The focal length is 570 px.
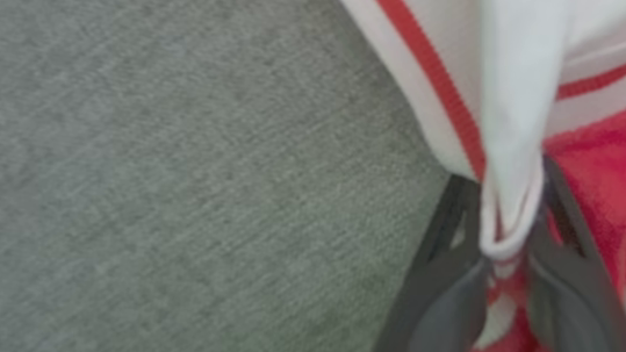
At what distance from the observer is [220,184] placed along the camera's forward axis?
116 millimetres

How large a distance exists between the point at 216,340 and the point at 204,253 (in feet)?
0.056

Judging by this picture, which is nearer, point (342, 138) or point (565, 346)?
point (565, 346)

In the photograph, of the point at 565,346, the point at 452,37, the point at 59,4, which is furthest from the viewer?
the point at 59,4

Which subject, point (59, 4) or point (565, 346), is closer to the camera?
point (565, 346)

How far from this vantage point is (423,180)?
0.109m

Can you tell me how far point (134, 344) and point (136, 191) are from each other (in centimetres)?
2.9

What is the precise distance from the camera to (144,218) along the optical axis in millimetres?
119

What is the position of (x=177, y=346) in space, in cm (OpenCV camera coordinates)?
(-2.4, 3.2, 12.1)

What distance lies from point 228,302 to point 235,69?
4.4 cm

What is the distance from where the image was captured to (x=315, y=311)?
115 millimetres

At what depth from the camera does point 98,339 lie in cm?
12.3

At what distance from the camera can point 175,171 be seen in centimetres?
11.7

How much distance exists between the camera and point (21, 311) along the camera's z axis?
0.126m

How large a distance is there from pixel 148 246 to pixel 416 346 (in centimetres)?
6.7

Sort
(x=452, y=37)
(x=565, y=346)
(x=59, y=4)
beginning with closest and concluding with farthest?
1. (x=565, y=346)
2. (x=452, y=37)
3. (x=59, y=4)

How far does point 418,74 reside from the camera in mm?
101

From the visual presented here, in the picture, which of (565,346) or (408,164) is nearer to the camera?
(565,346)

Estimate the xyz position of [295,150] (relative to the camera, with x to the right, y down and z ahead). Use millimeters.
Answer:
(-3, -5, 113)

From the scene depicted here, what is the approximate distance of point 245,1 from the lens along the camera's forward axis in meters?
0.112

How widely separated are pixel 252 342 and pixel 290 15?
63 mm

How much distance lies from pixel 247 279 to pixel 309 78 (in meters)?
0.040

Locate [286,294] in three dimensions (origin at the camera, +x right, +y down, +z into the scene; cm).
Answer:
(-0.4, 2.2, 11.6)
